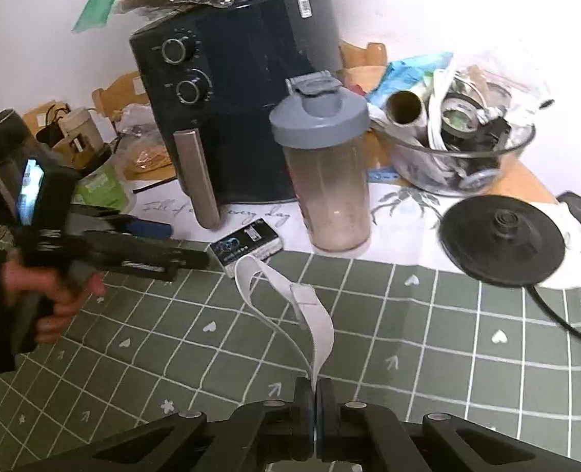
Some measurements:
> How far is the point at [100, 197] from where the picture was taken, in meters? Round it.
0.55 m
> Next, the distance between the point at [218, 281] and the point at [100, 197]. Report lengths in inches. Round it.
11 in
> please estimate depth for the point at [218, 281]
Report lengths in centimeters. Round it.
42 cm
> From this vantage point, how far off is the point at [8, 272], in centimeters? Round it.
25 cm
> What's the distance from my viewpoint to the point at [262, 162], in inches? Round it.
18 in
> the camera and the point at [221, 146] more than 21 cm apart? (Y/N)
Y
